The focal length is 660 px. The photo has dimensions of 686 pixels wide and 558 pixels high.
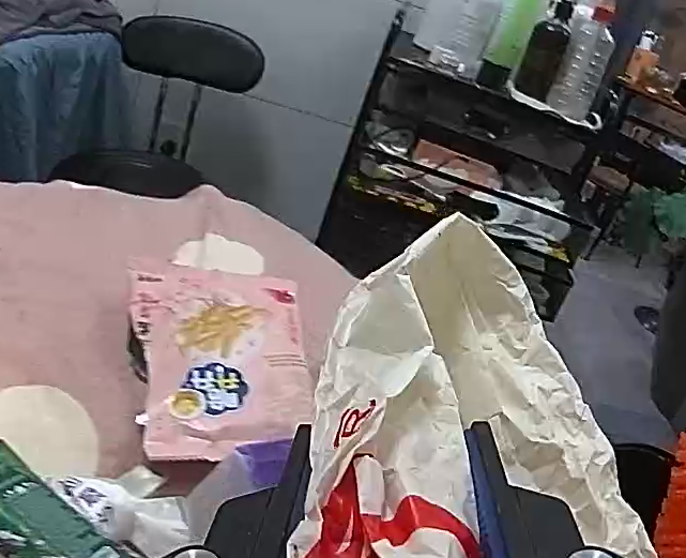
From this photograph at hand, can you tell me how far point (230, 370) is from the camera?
1.138 ft

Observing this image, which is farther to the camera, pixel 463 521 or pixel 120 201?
pixel 120 201

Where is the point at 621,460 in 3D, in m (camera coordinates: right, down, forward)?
(0.235, 0.155, 0.511)

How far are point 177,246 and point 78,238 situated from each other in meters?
0.071

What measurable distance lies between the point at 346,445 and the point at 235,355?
0.821 feet

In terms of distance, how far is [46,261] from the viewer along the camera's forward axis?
402 millimetres

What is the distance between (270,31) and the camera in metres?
1.360

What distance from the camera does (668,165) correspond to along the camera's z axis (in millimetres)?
3453

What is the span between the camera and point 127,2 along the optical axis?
1361mm

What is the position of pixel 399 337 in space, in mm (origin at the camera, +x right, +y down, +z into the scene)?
(11, 12, 129)

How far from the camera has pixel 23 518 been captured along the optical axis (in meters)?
0.209

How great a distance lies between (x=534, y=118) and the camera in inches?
35.85

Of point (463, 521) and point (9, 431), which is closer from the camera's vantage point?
point (463, 521)

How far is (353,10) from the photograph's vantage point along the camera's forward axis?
1322mm

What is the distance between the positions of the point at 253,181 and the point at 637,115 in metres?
3.413

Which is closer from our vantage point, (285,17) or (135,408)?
(135,408)

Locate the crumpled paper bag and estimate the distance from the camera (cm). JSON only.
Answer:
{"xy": [438, 523], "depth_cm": 10.0}

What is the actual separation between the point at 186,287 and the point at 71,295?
0.079 meters
